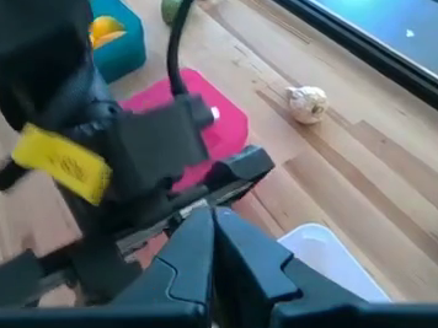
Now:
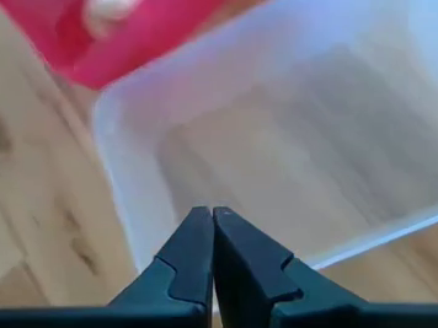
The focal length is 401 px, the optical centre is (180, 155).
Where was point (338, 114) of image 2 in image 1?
hidden
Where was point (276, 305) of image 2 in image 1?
on the gripper
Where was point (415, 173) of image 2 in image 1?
hidden
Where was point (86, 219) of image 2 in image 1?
hidden
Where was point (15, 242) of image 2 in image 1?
out of view
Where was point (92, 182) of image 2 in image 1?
hidden
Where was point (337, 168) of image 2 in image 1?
hidden
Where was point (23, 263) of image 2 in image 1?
out of view
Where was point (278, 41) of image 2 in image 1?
hidden
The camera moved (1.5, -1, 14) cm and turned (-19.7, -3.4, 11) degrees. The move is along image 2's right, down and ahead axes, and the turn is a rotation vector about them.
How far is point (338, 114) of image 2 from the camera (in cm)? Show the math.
Match in image 1: hidden, so can't triangulate
Depth by eye ≈ 24.0 cm
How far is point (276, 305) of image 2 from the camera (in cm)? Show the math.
Match in image 1: it moves with the camera, so can't triangulate
Depth by eye ≈ 6.0 cm
